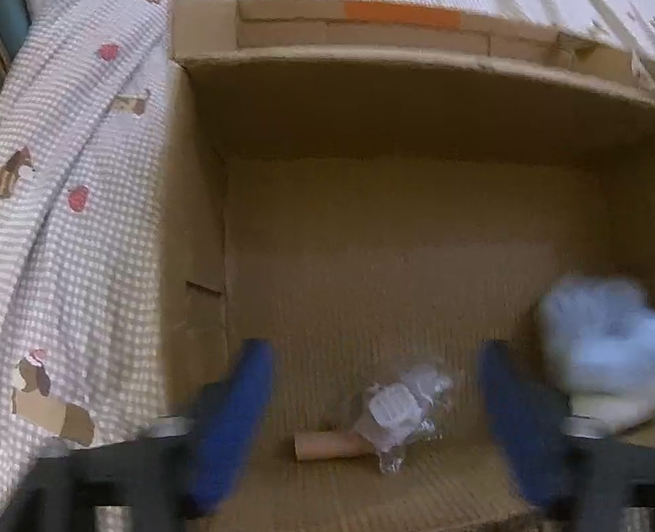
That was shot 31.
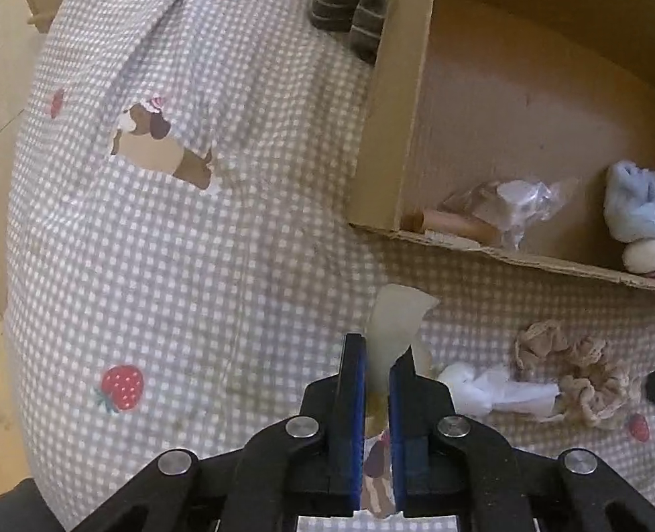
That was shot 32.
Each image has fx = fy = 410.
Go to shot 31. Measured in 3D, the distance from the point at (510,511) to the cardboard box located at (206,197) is 192 mm.
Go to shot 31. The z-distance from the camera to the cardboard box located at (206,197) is 189 mm.
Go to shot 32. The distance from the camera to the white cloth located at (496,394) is 194 mm.
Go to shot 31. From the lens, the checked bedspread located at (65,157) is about 301 mm away.
